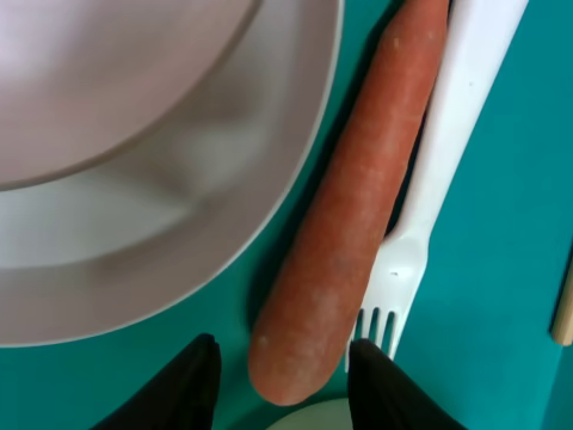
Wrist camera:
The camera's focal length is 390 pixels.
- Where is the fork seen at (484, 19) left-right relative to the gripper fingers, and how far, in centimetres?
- 5.1 cm right, approximately.
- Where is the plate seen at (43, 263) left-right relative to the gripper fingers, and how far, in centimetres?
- 7.7 cm left, approximately.
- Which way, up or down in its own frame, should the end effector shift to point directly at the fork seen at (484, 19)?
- Shift up.
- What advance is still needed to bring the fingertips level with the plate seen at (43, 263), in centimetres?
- Something like 3.4 cm.
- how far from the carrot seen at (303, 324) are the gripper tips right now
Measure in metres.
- It's 0.022 m.
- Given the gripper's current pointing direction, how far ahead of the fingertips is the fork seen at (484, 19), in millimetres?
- About 38 mm along the axis.
